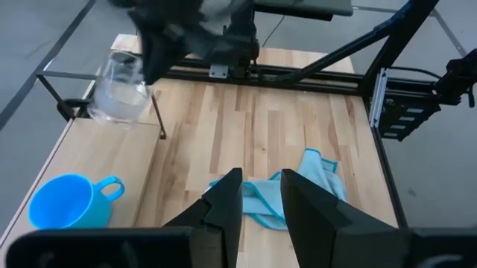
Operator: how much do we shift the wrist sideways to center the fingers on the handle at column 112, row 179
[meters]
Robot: 0.225 m to the left
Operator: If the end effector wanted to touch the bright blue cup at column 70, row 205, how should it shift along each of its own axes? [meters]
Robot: 0.304 m to the left; 0.196 m down; 0.248 m forward
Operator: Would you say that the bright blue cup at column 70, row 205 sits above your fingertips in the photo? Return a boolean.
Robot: false
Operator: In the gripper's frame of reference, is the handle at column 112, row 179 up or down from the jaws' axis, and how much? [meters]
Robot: 0.149 m down
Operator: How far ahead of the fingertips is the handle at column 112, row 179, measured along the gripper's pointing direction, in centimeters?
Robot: approx. 25.4 cm
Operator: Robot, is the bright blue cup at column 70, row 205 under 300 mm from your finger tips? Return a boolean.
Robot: false
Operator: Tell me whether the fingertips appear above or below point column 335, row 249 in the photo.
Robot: above
